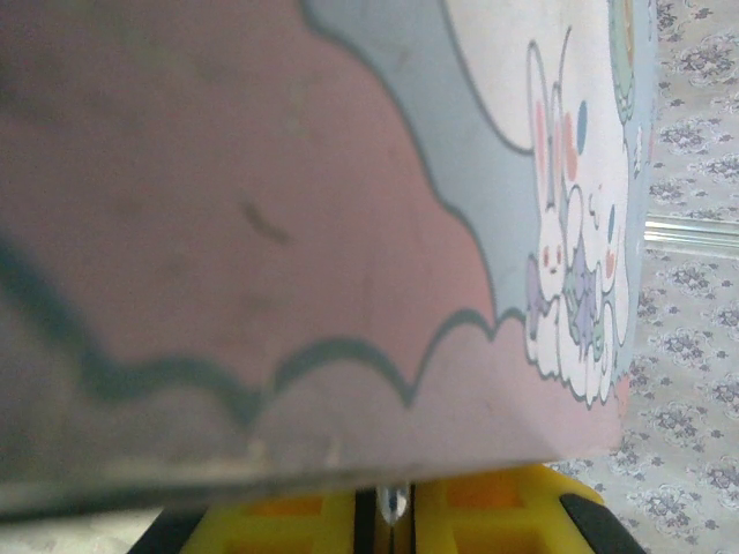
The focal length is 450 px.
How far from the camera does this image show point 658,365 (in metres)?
0.67

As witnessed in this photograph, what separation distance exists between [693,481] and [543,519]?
0.72 meters

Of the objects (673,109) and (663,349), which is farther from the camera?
(663,349)

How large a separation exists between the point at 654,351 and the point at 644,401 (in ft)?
0.26

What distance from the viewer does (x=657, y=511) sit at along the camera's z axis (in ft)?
1.95

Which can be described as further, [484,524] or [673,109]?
[673,109]

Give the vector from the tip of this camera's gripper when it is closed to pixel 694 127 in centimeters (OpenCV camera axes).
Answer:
(40.8, -22.8, 48.1)

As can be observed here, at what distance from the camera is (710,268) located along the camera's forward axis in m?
0.71

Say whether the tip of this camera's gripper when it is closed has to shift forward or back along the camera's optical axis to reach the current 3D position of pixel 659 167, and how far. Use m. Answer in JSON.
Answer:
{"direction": "forward", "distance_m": 0.560}

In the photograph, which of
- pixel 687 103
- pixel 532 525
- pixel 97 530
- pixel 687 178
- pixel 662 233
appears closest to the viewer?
pixel 532 525

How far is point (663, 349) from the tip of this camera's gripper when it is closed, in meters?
0.73

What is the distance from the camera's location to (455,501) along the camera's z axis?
0.06m

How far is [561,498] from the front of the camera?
6.1cm

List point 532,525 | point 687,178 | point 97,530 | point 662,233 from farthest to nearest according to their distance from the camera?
point 662,233 → point 687,178 → point 97,530 → point 532,525

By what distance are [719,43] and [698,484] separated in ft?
1.78

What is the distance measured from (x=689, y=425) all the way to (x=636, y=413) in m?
0.07

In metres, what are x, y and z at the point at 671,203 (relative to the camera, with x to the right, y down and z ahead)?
(0.466, -0.117, 0.706)

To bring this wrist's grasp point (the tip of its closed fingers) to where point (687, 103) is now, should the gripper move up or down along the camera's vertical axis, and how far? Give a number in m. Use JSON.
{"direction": "up", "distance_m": 0.249}

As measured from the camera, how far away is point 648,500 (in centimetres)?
60.4

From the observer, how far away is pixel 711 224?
70.9 centimetres

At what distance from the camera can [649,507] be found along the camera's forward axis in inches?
23.65

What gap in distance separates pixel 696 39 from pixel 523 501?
603mm

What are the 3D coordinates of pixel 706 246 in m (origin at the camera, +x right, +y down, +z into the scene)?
(0.527, -0.050, 0.713)

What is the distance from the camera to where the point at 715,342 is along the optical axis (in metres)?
0.66

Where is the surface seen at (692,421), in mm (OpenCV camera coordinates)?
(446, 203, 629)

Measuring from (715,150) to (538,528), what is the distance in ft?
2.36

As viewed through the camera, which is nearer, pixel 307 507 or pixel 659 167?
pixel 307 507
